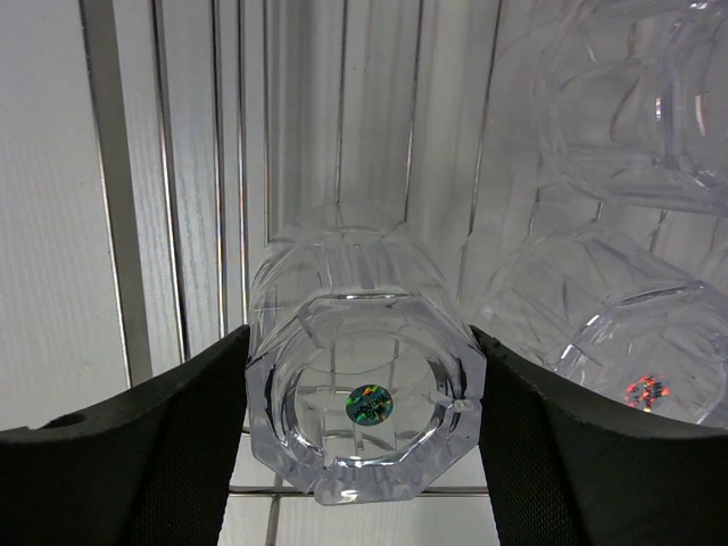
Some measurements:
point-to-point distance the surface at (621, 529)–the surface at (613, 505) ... 0.004 m
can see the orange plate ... no
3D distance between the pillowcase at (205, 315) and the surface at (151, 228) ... not in frame
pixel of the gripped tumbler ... (364, 398)
